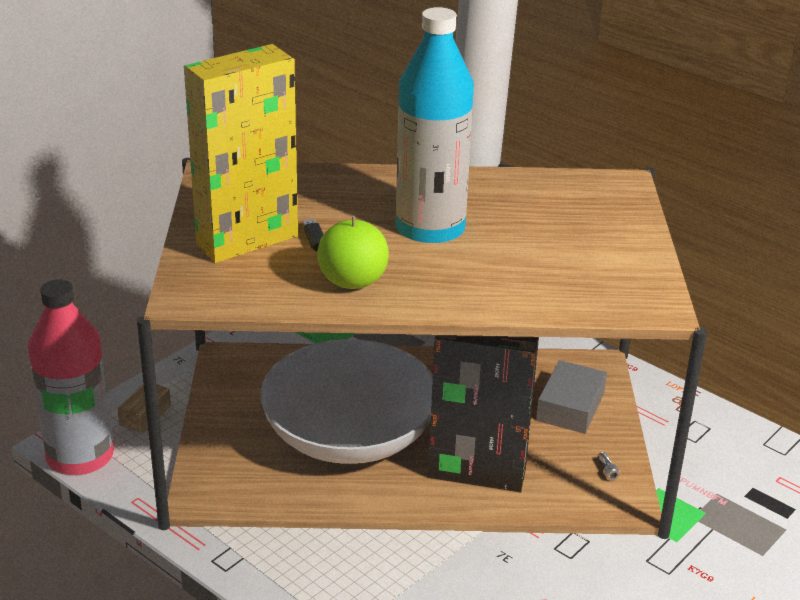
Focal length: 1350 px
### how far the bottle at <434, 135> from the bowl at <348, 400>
About 1.2 feet

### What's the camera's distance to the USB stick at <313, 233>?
About 4.2 feet

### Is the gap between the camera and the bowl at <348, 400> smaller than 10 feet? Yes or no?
Yes

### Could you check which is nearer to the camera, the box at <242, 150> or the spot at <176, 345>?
The box at <242, 150>

